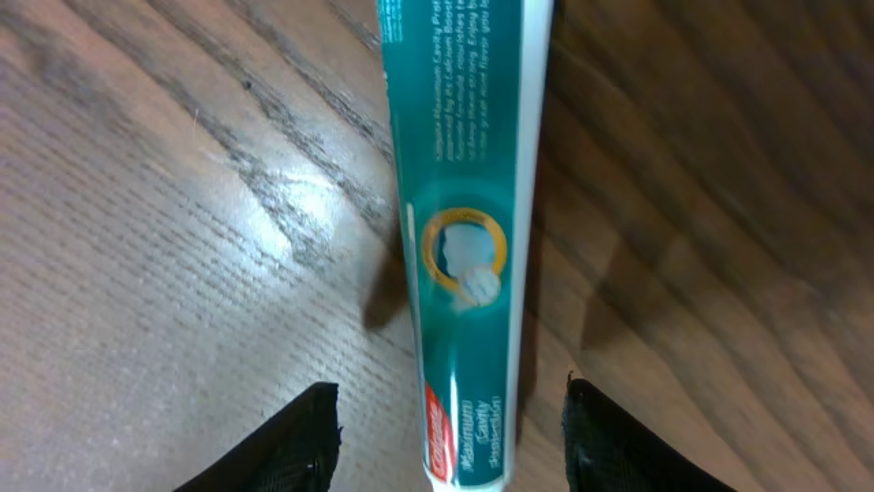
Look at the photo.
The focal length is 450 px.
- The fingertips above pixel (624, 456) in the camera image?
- Yes.
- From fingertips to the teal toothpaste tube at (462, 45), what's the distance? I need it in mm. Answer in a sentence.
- Measured at the fingertips, my distance to the teal toothpaste tube at (462, 45) is 70 mm.
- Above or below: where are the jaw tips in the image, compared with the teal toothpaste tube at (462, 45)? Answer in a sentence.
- The jaw tips appear below the teal toothpaste tube at (462, 45) in the image.
